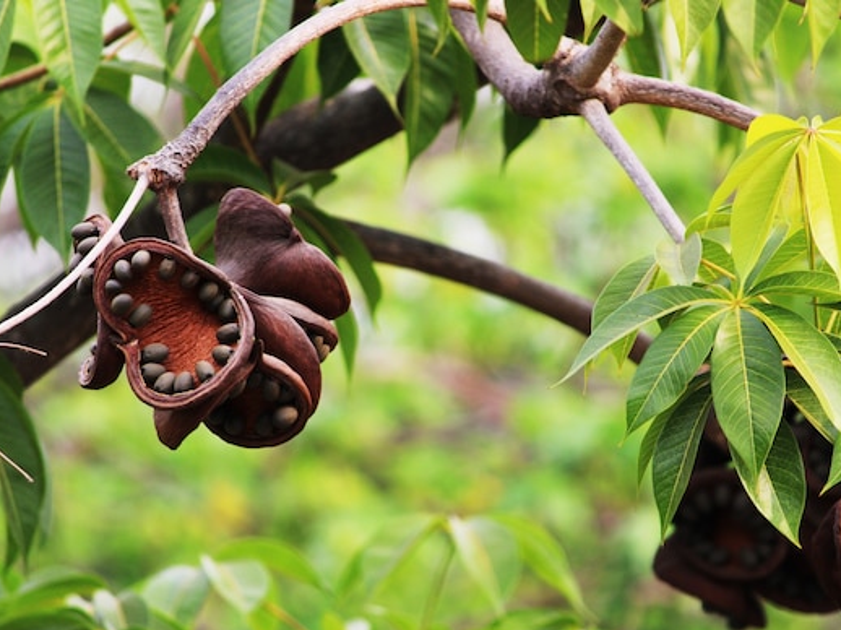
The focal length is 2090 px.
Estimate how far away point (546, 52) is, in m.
1.029
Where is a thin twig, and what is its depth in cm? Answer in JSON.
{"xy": [46, 297], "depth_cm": 80.3}
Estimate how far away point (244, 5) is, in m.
1.167
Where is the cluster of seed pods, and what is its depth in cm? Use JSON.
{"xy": [218, 325], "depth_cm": 87.1}
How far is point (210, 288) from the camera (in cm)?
87.0
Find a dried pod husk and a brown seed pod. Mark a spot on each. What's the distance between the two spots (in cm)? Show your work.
Dried pod husk: pixel (172, 323), depth: about 87.2 cm
Brown seed pod: pixel (275, 255), depth: about 91.3 cm
Gap in the image plane: about 5.0 cm
Depth gap = 91.3 - 87.2 = 4.1 cm
Distance = sqrt(gap in the image plane^2 + depth gap^2) = sqrt(5.0^2 + 4.1^2) = 6.5 cm
